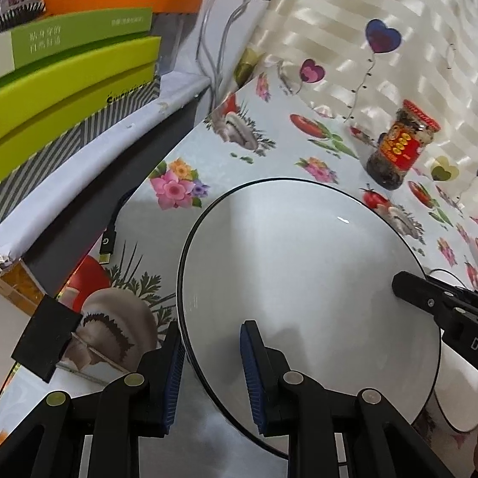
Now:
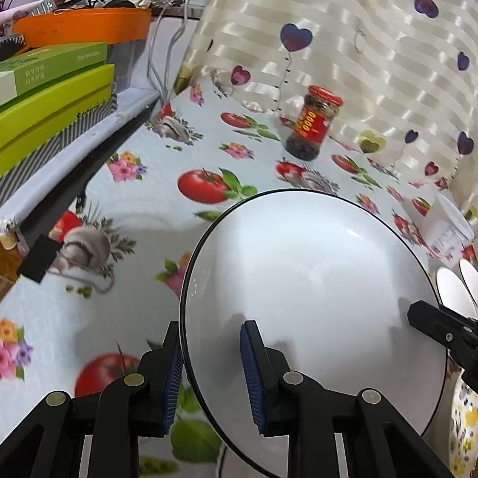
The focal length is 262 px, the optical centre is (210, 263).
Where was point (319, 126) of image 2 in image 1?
[412, 152]
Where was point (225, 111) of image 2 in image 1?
[294, 112]
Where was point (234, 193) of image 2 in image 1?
hidden
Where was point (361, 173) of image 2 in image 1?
[435, 207]
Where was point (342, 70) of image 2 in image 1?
[430, 84]
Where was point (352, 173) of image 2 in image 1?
[428, 206]
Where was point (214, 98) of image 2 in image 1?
[280, 94]
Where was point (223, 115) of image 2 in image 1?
[293, 118]
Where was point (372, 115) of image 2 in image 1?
[449, 140]
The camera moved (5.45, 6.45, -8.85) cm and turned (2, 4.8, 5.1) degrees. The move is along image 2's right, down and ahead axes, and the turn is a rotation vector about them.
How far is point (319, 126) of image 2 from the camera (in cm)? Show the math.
Same point in image 1: (412, 152)
Lens distortion: too large to triangulate
Depth by eye ~ 36.8 cm
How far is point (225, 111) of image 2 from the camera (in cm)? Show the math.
Same point in image 1: (294, 112)
Lens distortion: too large to triangulate
Depth by eye ~ 48.1 cm
